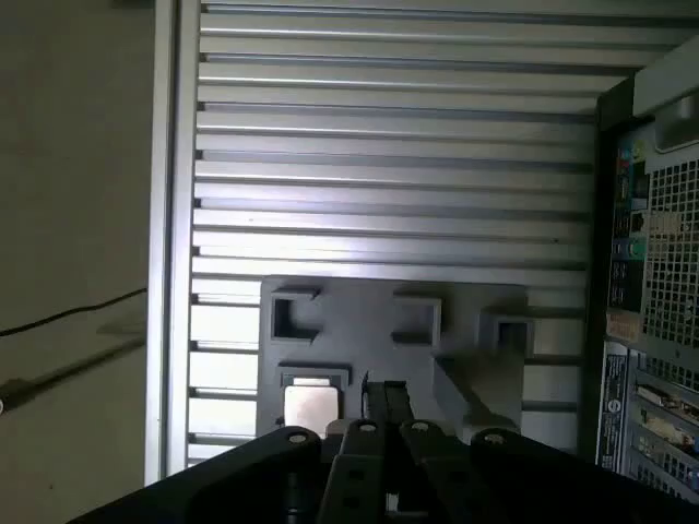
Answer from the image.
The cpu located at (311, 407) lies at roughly 338 mm from the camera.
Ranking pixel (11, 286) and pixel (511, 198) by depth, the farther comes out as pixel (11, 286).
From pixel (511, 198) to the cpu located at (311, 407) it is 233 mm.
